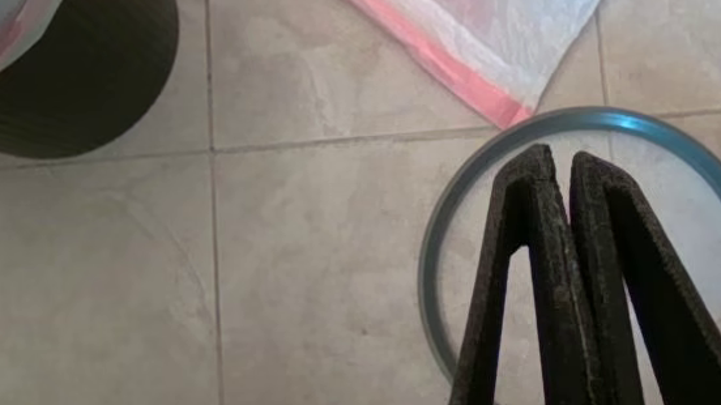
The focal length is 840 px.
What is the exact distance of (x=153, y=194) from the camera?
26.51 inches

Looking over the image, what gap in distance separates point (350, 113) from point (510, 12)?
0.473 ft

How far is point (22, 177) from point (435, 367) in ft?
1.164

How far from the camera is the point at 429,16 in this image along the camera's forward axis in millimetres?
635

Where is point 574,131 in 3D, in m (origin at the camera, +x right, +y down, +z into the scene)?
(0.162, -0.054, 0.612)

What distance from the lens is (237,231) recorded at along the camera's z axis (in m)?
0.657

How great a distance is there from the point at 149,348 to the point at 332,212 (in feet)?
0.564

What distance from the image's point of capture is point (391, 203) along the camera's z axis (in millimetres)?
637

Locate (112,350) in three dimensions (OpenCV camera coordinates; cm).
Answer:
(-18.3, 11.3, 66.3)

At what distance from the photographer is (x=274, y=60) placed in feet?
2.185

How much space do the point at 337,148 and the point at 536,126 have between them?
153mm

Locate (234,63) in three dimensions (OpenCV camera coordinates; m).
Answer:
(-0.095, -0.108, 0.672)

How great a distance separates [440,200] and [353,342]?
0.125 metres

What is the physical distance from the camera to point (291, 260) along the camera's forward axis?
0.646m

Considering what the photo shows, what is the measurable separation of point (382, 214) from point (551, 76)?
6.59 inches

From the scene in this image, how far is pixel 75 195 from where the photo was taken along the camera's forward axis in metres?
0.685

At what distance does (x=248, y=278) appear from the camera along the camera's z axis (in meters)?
0.651

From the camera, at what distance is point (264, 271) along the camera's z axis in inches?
25.56
